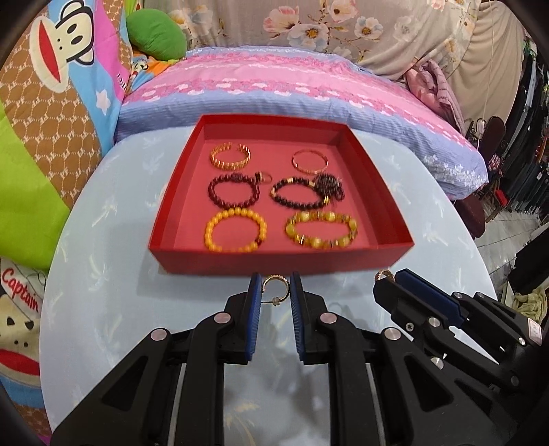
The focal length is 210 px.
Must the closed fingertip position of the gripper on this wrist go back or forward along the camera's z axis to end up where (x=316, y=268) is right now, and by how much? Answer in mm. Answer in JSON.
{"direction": "forward", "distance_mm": 58}

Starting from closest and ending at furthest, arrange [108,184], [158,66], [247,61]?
[108,184]
[158,66]
[247,61]

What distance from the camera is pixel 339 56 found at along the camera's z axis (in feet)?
2.636

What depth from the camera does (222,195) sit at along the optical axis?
25.3 cm

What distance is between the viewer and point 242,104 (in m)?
0.387

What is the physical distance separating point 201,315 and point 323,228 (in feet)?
0.521

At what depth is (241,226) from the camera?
0.747 ft

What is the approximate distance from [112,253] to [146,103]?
1.176 ft

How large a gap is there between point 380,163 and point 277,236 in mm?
254

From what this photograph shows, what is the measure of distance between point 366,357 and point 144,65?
2.775 ft

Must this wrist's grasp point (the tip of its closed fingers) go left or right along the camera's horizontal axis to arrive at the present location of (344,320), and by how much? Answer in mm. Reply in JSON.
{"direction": "right", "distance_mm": 28}

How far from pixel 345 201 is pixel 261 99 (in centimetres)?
28.7

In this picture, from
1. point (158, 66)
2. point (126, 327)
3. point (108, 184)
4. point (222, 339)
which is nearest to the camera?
point (222, 339)

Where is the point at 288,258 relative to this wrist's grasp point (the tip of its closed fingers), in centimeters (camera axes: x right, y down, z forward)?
(1.1, -0.7, 3.5)

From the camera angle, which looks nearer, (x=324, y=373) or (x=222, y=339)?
(x=222, y=339)

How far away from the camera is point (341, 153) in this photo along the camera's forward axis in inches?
13.14

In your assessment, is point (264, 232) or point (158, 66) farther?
point (158, 66)

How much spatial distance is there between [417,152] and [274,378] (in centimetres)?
61.5

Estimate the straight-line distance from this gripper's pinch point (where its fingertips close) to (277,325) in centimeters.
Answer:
6.8

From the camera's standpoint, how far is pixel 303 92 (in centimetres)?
44.0

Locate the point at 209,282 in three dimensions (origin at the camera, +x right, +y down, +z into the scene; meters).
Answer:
(-0.061, 0.057, 0.188)

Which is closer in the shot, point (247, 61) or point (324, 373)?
point (324, 373)

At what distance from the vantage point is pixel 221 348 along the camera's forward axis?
0.067m

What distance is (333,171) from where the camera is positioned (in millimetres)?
307

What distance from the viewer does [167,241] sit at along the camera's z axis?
0.615 ft

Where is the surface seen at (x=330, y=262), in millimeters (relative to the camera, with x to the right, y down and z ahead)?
(49, 35, 180)

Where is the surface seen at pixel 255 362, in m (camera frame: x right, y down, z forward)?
(-0.016, 0.117, 0.149)
